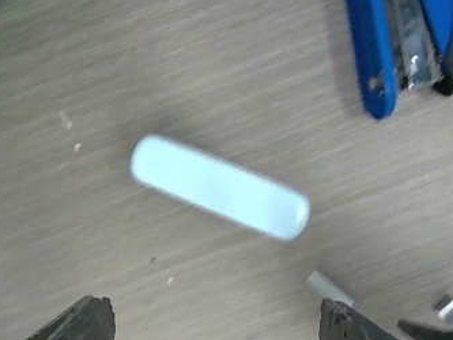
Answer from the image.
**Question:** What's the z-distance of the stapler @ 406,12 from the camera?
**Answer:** About 11.9in from the camera.

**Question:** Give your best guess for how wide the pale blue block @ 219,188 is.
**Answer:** About 1.2in across.

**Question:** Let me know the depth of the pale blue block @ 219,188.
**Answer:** I'd say 11.5in.

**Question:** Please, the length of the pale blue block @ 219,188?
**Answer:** About 4.1in, I think.

